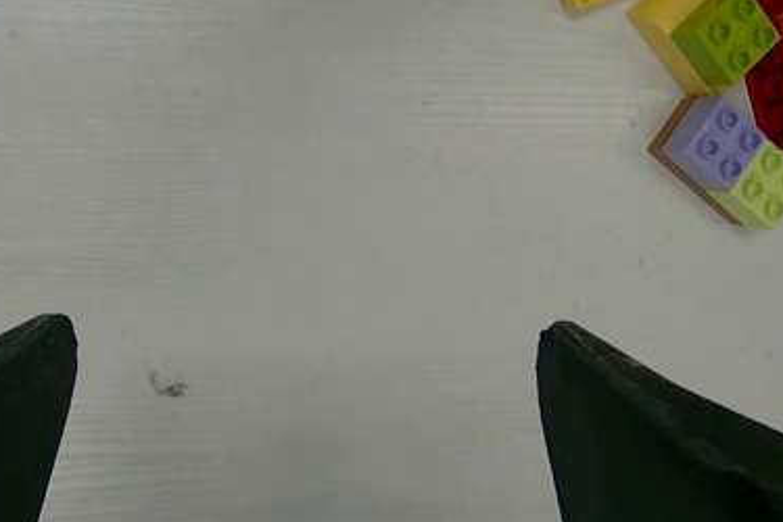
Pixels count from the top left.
1. Does a 20 mm opening suffice to grasp the lavender brick at (717, 140) across its width?
No
